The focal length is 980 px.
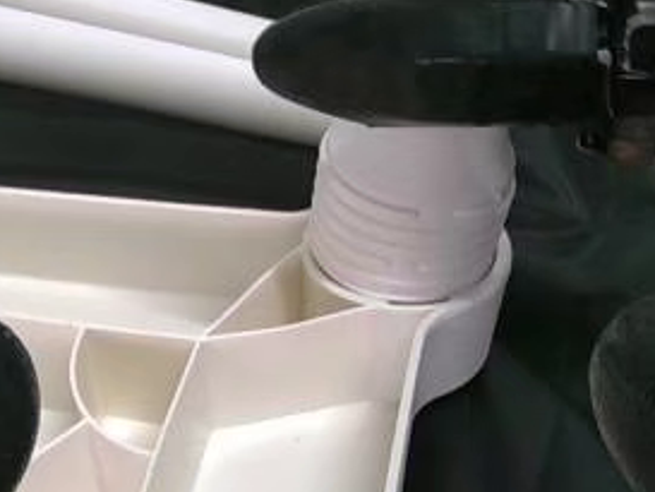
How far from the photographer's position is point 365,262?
0.786 ft

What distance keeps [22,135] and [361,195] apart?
155 mm

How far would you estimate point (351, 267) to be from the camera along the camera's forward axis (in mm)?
242

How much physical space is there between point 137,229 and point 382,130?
0.263ft

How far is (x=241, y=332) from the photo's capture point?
0.23m

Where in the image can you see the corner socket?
(413, 219)

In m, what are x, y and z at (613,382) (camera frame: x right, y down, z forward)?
(0.029, 0.014, 0.104)

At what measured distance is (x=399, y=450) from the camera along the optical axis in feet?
0.69

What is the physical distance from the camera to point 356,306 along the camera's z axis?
0.24 meters

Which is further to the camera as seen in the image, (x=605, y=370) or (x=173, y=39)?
(x=173, y=39)

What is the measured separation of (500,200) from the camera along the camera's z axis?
0.771 ft

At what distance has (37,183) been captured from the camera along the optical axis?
313 millimetres

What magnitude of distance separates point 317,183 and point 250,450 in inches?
2.68

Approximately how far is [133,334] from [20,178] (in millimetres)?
111

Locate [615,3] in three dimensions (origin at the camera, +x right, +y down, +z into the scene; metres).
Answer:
(0.053, -0.045, 0.191)

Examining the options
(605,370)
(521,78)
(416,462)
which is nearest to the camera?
(605,370)

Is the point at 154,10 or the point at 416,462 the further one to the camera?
the point at 154,10

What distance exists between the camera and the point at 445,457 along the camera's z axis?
0.788ft
